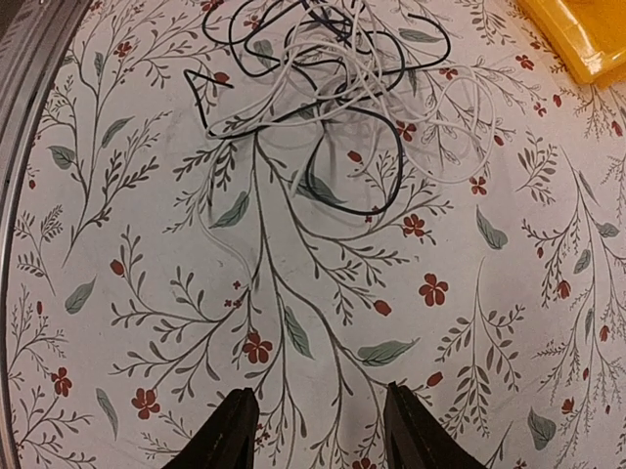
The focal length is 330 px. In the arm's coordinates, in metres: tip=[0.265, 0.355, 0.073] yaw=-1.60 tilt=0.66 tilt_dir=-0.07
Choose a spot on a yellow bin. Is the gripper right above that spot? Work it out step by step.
Yellow bin: pixel (563, 20)
Where the gripper would land: (314, 365)
Offset right in the image ≈ 0.197 m
Offset up in the image ≈ 0.224 m
Image right, in the arm's axes = (cos(yaw), sin(yaw)) = (cos(-1.60), sin(-1.60)) = (-0.029, -1.000)
Image up, in the arm's axes = (-sin(yaw), cos(yaw)) = (1.000, -0.029)
Move = offset right × image right + offset up × image up = 0.197 × (-0.029, -1.000) + 0.224 × (1.000, -0.029) = (0.218, -0.203) m
New position = tip + move = (0.265, 0.355) + (0.218, -0.203) = (0.483, 0.152) m
Length of the move = √(0.218² + (-0.203)²) = 0.298 m
Lined up (within 0.02 m)? 0.298 ≥ 0.02, so no
